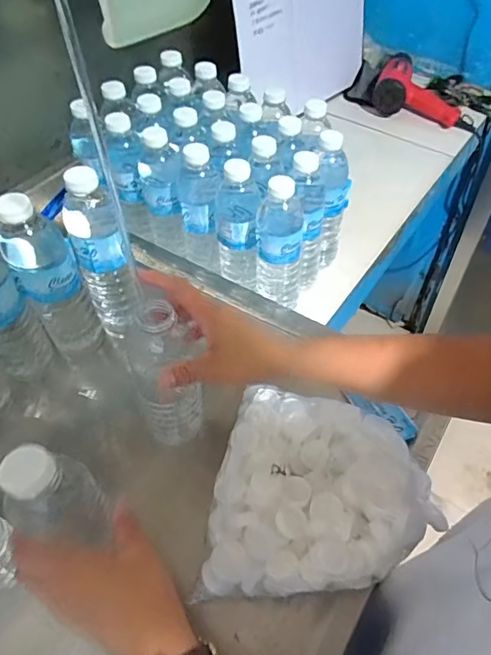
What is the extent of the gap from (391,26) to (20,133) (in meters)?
0.896

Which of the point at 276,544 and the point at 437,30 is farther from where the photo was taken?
the point at 437,30

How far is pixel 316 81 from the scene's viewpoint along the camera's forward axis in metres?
1.058

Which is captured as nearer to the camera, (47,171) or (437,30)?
(47,171)

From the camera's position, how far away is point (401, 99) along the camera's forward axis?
1.039 metres

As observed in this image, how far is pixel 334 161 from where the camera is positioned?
652 millimetres

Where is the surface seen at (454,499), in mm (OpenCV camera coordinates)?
(624, 516, 1333)

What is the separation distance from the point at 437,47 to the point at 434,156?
347 mm

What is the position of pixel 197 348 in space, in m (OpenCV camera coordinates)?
(-0.040, 0.020, 0.425)

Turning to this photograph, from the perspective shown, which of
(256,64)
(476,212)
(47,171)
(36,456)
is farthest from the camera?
(476,212)

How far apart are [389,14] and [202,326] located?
3.493ft

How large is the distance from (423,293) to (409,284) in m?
0.055

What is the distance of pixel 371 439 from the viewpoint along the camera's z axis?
466 millimetres

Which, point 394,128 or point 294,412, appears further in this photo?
point 394,128

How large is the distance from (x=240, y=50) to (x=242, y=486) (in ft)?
2.599

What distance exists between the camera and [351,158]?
40.71 inches

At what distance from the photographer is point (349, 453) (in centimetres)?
47.3

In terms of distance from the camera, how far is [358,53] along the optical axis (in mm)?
1129

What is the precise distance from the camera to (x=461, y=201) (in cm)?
130.2

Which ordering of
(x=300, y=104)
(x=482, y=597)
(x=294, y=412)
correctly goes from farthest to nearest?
(x=300, y=104)
(x=294, y=412)
(x=482, y=597)

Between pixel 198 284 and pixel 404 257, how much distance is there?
1.001 m

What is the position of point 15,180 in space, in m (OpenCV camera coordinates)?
(-0.303, -0.192, 0.697)

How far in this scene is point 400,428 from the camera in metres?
0.533
